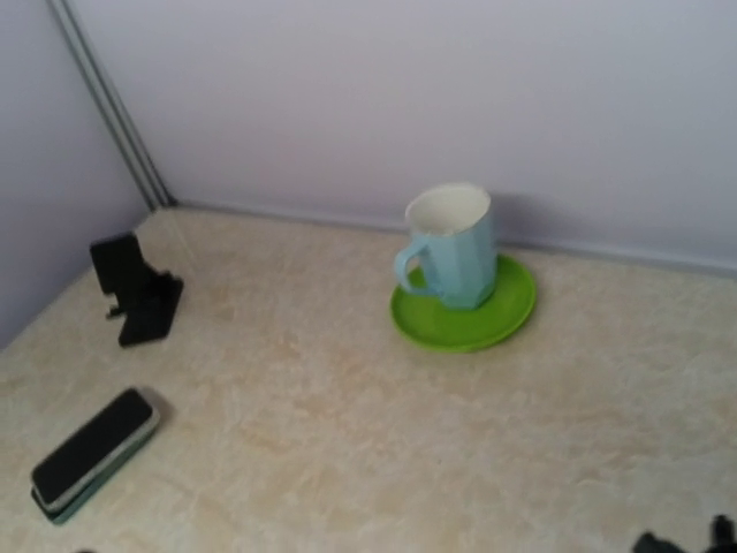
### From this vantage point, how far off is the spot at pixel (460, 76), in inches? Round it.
23 inches

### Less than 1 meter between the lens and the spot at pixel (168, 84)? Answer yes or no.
yes

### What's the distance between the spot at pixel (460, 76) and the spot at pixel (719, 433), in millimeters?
420 millimeters

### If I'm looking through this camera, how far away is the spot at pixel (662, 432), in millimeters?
438 millimeters

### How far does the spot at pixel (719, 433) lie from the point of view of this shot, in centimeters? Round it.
42 centimeters

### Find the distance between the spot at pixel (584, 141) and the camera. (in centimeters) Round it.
57 centimeters

